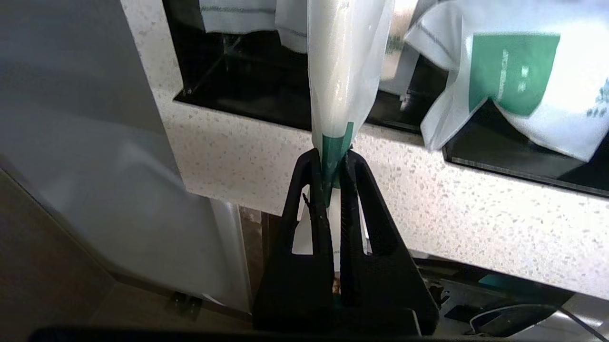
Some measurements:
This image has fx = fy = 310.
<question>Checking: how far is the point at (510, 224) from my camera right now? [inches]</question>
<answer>9</answer>
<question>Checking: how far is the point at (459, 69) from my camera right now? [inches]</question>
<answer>4</answer>
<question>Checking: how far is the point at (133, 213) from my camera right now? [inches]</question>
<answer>32</answer>
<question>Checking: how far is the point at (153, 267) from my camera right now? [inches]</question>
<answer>42</answer>
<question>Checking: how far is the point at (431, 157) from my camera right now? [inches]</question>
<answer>8</answer>
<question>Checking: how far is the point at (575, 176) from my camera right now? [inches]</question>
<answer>5</answer>
